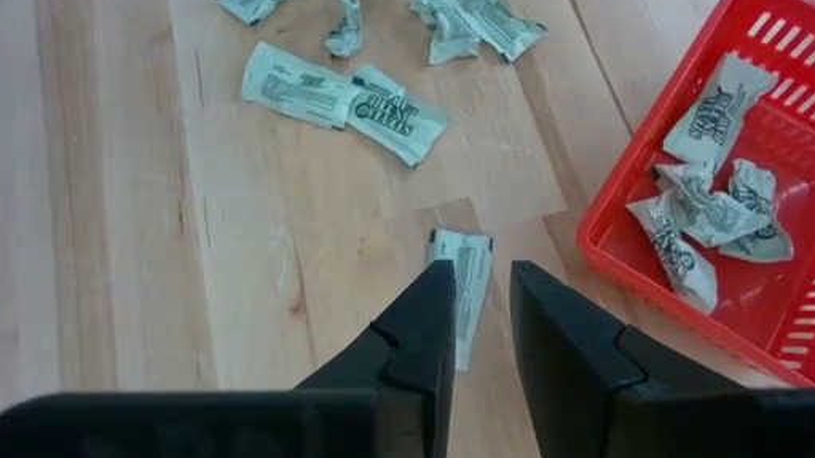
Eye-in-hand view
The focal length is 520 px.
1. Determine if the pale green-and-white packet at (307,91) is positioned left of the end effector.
yes
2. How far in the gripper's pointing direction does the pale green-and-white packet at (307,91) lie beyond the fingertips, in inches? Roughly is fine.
About 7 in along the axis.
